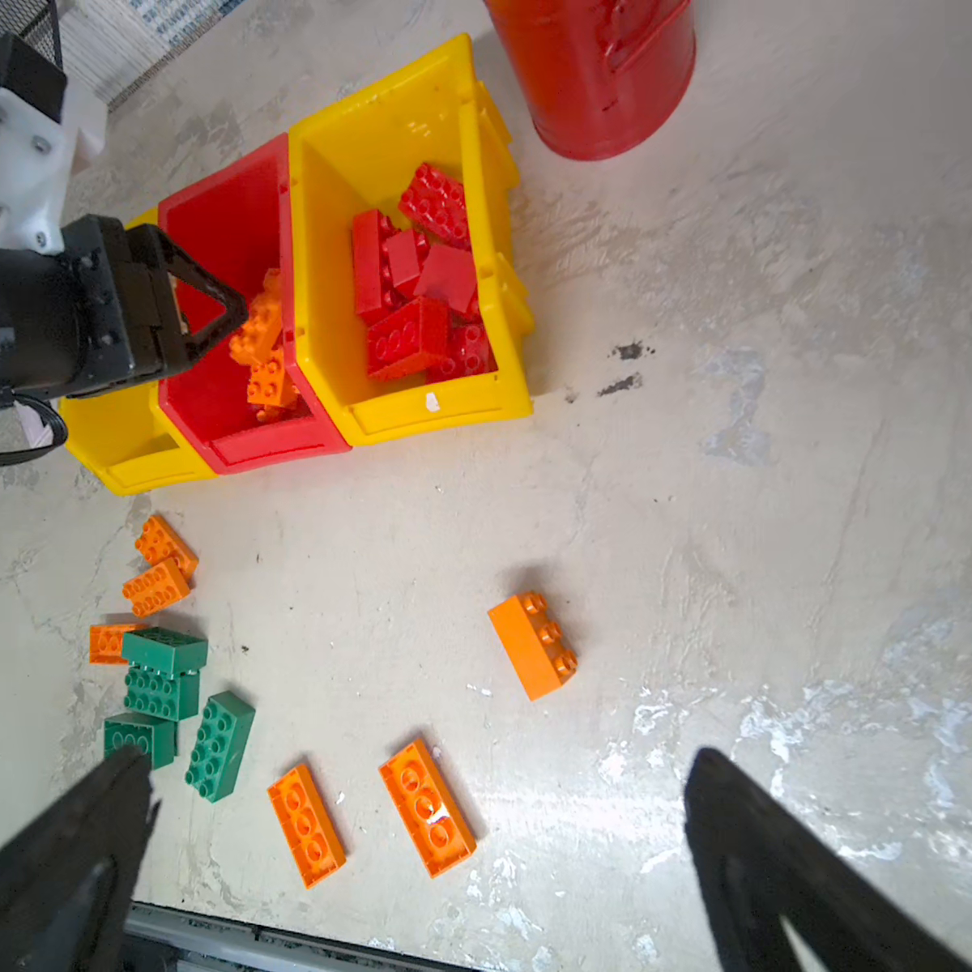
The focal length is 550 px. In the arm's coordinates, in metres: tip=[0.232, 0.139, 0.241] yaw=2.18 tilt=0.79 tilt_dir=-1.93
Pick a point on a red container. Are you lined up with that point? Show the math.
Red container: pixel (602, 58)
Spot straight below the gripper: (626, 640)
Error right in the picture ≈ 0.018 m, after correcting for the viewing angle (in raw pixels, the point is left of the landing spot)
Error up in the picture ≈ 0.253 m
Picture right, in the arm's axes = (cos(yaw), sin(yaw)) = (cos(2.18), sin(2.18)) = (-0.572, 0.820)
Picture up, in the arm's axes = (-sin(yaw), cos(yaw)) = (-0.820, -0.572)
Move = error right × picture right + error up × picture up = 0.018 × (-0.572, 0.820) + 0.253 × (-0.820, -0.572) = (-0.218, -0.130) m
Goal = tip + move = (0.232, 0.139) + (-0.218, -0.130) = (0.014, 0.009) m
Length of the move = √((-0.218)² + (-0.130)²) = 0.254 m
Lined up (within 0.02 m)? 0.254 ≥ 0.02, so no
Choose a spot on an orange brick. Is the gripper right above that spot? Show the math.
Orange brick: pixel (294, 795)
Spot straight below the gripper: (626, 640)
Error right in the picture ≈ -0.221 m
Error up in the picture ≈ -0.107 m
Picture right, in the arm's axes = (cos(yaw), sin(yaw)) = (cos(2.18), sin(2.18)) = (-0.572, 0.820)
Picture up, in the arm's axes = (-sin(yaw), cos(yaw)) = (-0.820, -0.572)
Move = error right × picture right + error up × picture up = -0.221 × (-0.572, 0.820) + (-0.107) × (-0.820, -0.572) = (0.214, -0.120) m
Goal = tip + move = (0.232, 0.139) + (0.214, -0.120) = (0.446, 0.019) m
Length of the move = √(0.214² + (-0.120)²) = 0.245 m
Lined up (within 0.02 m)? 0.245 ≥ 0.02, so no
